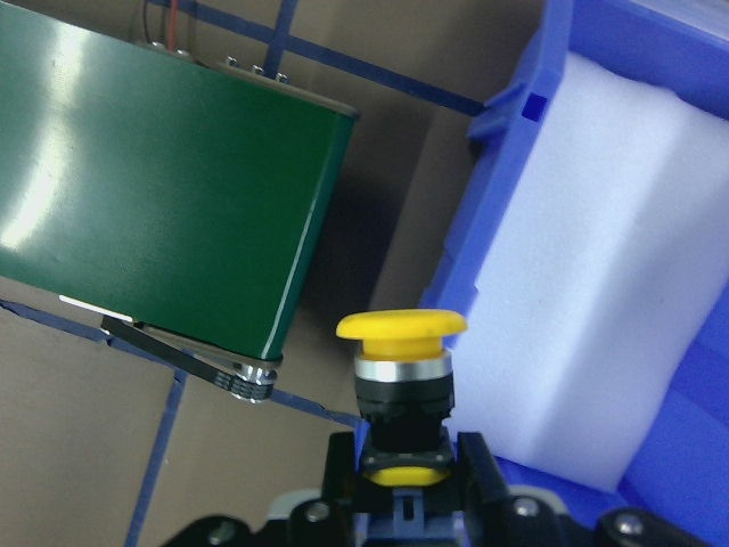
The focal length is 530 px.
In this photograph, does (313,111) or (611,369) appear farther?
(611,369)

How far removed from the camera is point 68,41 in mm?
284

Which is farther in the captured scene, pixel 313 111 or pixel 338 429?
pixel 338 429

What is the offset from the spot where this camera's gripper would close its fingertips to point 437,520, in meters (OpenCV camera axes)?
(0.006, 0.006, -0.025)

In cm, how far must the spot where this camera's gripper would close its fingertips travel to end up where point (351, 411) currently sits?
24.0

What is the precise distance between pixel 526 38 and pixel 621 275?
0.165 metres

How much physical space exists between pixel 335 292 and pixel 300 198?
0.098m

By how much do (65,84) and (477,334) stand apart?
286 mm

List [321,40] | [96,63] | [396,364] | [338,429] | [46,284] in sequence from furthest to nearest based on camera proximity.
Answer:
[338,429] → [321,40] → [46,284] → [96,63] → [396,364]

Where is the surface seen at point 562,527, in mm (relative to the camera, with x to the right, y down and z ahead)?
(40, 51, 107)

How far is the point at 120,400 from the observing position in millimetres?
401

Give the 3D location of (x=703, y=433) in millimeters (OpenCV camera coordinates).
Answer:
(202, 96, 316)

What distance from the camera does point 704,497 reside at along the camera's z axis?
301mm

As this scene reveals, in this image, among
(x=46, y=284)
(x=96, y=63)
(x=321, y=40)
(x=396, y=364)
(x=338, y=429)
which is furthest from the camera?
(x=338, y=429)

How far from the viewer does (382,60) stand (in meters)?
0.348

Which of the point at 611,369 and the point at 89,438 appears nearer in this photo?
the point at 611,369

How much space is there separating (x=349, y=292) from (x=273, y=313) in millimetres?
79

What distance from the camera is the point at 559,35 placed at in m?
0.234

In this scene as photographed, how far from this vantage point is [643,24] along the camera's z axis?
0.931 feet

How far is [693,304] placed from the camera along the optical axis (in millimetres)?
343

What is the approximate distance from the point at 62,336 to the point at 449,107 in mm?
325

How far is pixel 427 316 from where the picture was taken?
0.152 metres

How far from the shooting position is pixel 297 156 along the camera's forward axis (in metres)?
0.293

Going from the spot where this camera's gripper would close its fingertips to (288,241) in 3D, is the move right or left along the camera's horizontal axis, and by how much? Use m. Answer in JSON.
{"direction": "left", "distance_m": 0.056}

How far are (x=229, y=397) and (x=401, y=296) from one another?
150 mm

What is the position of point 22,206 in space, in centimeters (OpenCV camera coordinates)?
(-19.7, -3.8, 30.2)

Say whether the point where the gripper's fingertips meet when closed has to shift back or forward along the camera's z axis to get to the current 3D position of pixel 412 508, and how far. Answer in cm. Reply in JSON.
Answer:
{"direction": "back", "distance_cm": 2.2}
